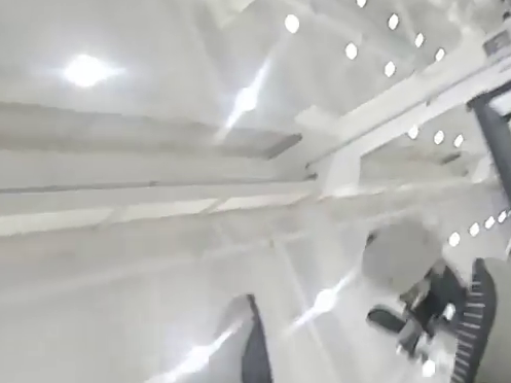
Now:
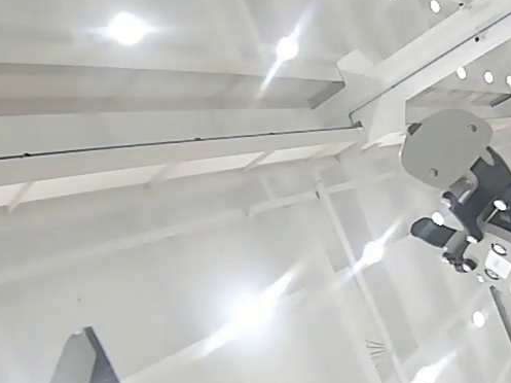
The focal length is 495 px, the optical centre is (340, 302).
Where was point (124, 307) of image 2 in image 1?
[67, 351]
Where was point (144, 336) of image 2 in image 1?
[87, 382]
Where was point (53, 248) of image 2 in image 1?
out of view
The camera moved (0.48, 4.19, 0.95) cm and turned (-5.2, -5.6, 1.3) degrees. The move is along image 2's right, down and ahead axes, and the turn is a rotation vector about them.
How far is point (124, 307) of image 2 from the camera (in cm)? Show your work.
Same point in image 1: (67, 351)
Lens distortion: too large to triangulate
Depth by eye ≈ 437.7 cm
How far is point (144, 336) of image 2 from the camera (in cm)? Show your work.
Same point in image 1: (87, 382)
Lens distortion: too large to triangulate
Depth by eye ≈ 440.4 cm
